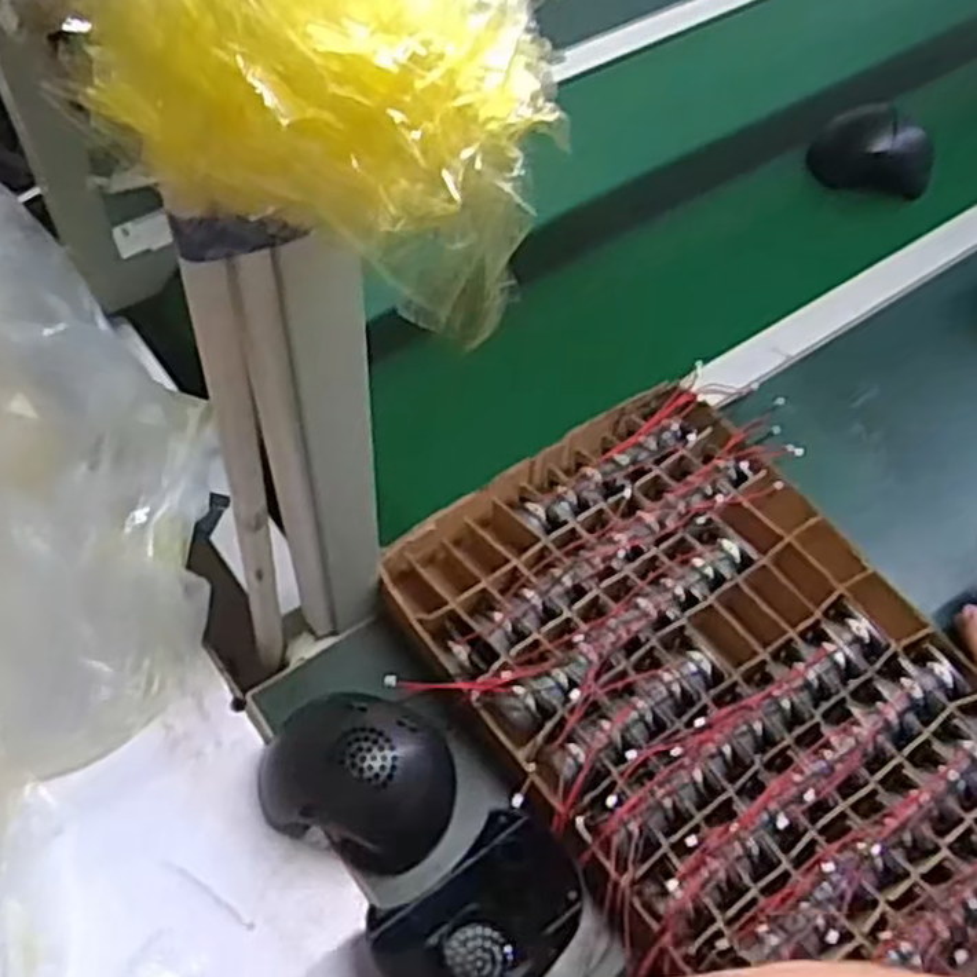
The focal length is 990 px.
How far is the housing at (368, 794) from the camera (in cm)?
66.5
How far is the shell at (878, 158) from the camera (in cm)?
107.9
